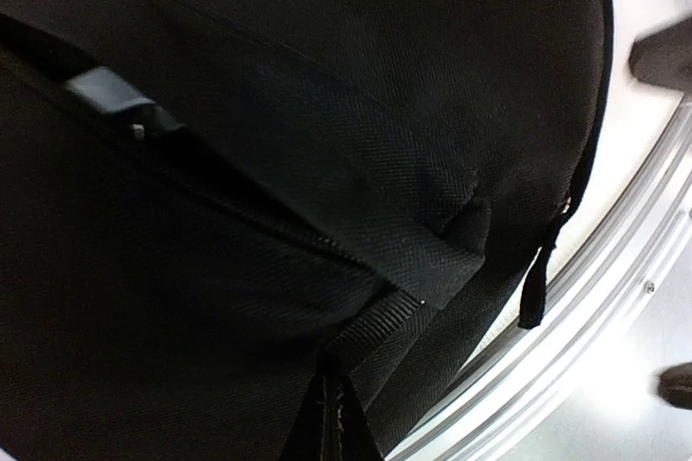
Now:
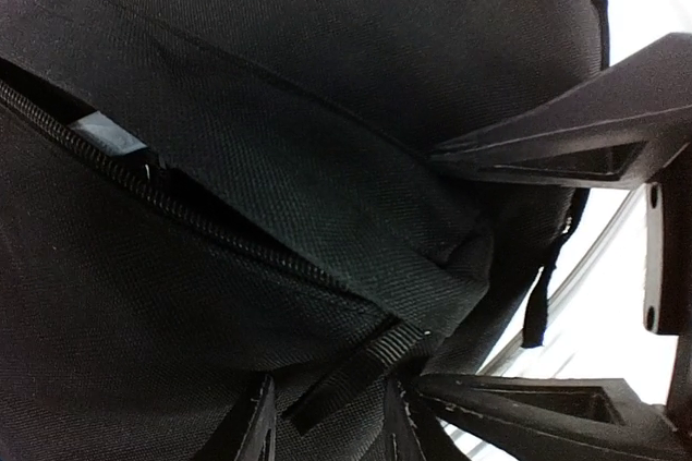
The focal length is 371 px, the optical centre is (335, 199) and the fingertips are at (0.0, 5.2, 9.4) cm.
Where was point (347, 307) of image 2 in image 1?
[339, 272]
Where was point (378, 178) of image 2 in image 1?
[374, 144]
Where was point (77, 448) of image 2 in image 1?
[61, 417]
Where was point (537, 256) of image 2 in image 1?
[536, 234]
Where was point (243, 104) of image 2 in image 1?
[240, 65]
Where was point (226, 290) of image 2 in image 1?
[213, 253]
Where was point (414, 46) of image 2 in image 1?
[413, 17]
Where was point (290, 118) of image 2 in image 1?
[287, 80]
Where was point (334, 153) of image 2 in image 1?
[331, 116]
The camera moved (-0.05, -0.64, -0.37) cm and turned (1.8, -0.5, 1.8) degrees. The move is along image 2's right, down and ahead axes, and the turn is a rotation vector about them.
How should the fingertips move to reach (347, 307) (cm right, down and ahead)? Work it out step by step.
Same point in image 1: (339, 272)
Lens distortion: too large to triangulate
Depth ≈ 9.6 cm
Right of the camera = (x - centre x) × depth / focal length = (347 - 335) × 9.6 / 371 = 0.3 cm
Down from the camera = (y - centre y) × depth / focal length = (307 - 199) × 9.6 / 371 = 2.8 cm
From the fingertips = (right, down, depth) - fingertips = (0.3, 2.8, 9.6) - (0.0, 5.2, 9.4) = (0.3, -2.4, 0.2) cm
Between the fingers? no
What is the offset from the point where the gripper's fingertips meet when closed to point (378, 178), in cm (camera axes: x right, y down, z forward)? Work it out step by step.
Same point in image 1: (374, 144)
Lens distortion: small
Corrected for the turn = (374, 144) rotated by (-1.8, 0.5, -1.8) degrees = (376, 155)
Disparity in y = 155 - 178 = -23 px
Pixels from centre = 155 - 199 = -44 px
Depth = (focal length × move down - pixels from centre × move ahead) / disparity = (371 × (-0.64) - (-44) × (-0.37)) / (-23) = (-237.44 - 16.28) / (-23) = -253.72 / (-23) = 11.0 cm
Right of the camera = (x - centre x) × depth / focal length = (378 - 335) × 11.0 / 371 = 1.3 cm
Down from the camera = (y - centre y) × depth / focal length = (178 - 199) × 11.0 / 371 = -0.6 cm
From the fingertips = (right, down, depth) - fingertips = (1.3, -0.6, 11.0) - (0.0, 5.2, 9.4) = (1.3, -5.8, 1.6) cm
Between the fingers? no
